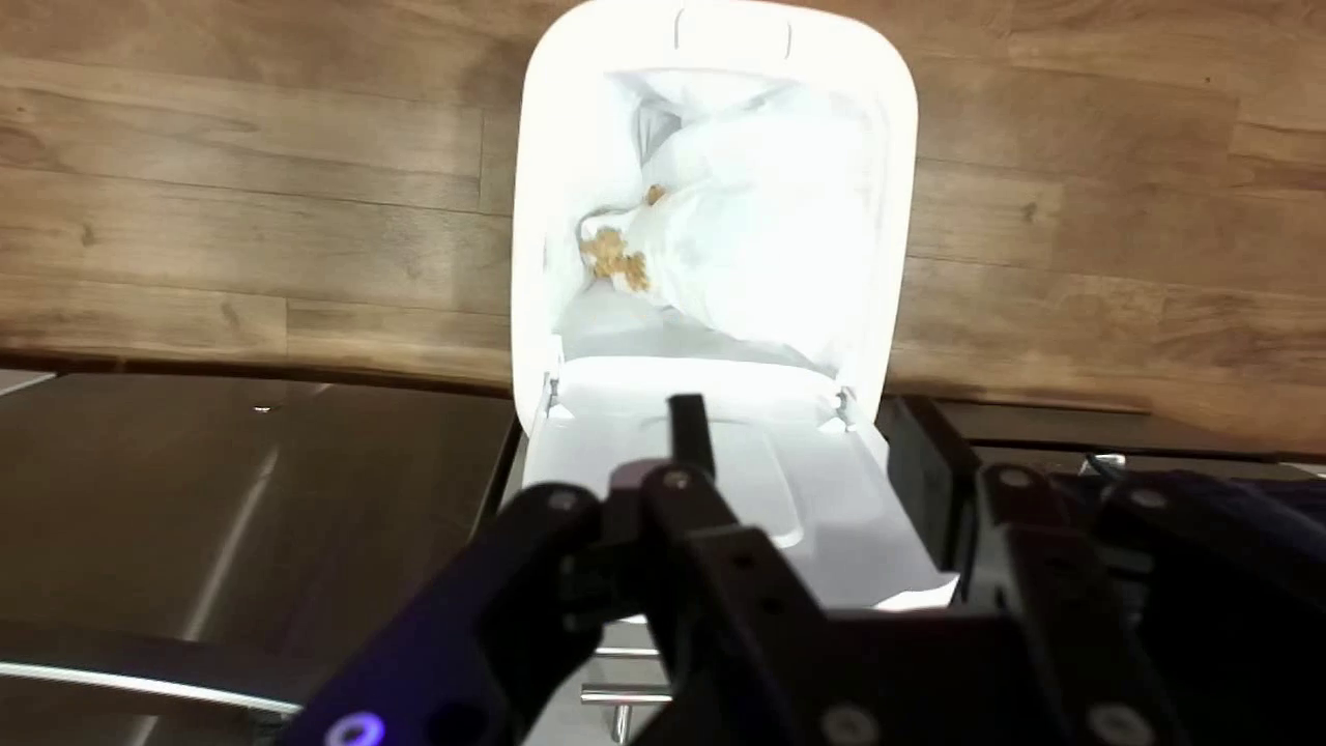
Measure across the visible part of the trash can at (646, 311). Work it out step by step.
True size ~ 32.7 cm
Opposite edges: (510, 322), (900, 292)
Size in the image = sqrt((900 - 510)**2 + (322 - 292)**2) = 391 px
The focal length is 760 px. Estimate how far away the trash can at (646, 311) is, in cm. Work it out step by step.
Depth = focal length * true size / size in the image = 760 * 32.7 / 391 = 63.6 cm
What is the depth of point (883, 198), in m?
0.63
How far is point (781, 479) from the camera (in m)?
0.55
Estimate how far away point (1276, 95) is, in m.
1.23
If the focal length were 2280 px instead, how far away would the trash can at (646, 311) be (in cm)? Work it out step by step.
Depth = focal length * true size / size in the image = 2280 * 32.7 / 391 = 190.7 cm
